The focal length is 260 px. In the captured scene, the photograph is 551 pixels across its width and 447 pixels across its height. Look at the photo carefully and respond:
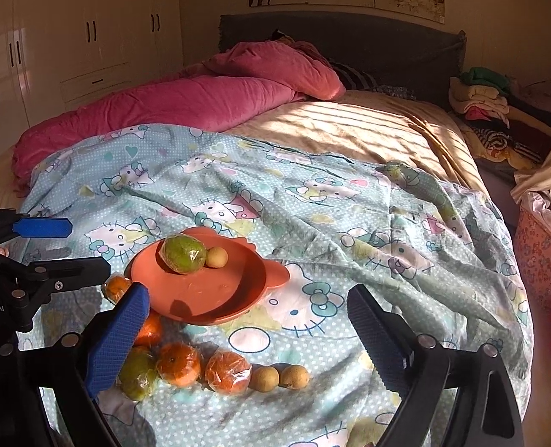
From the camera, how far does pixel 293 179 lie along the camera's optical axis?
0.463m

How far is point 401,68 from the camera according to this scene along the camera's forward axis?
4.731 feet

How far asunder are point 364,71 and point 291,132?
53.33 inches

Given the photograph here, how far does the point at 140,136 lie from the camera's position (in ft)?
1.546

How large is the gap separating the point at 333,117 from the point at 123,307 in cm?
89.0

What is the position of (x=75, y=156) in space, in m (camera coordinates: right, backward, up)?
(-0.363, -0.357, 0.122)

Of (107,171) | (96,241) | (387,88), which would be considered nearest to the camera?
(96,241)

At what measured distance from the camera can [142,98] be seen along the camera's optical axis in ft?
1.864

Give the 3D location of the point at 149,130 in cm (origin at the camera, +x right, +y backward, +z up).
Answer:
(-27.7, -50.1, 20.7)

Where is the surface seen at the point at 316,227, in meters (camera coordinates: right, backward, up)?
(0.056, -0.344, -0.005)

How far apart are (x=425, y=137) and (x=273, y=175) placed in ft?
2.075

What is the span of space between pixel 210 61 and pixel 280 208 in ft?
3.268

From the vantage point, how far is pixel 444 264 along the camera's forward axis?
28.8cm

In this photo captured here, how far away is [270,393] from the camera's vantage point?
0.184 metres

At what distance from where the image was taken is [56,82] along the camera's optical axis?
1358 millimetres

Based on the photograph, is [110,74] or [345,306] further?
[110,74]

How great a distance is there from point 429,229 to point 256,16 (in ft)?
7.559

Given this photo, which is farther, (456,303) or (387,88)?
(387,88)

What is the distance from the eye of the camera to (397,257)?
279 mm

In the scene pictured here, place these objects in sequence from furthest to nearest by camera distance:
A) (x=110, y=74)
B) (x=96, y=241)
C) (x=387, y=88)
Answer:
(x=110, y=74) → (x=387, y=88) → (x=96, y=241)

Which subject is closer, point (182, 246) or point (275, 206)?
point (182, 246)

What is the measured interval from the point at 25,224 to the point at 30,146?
1.575 ft

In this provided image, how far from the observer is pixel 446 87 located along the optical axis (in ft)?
4.481
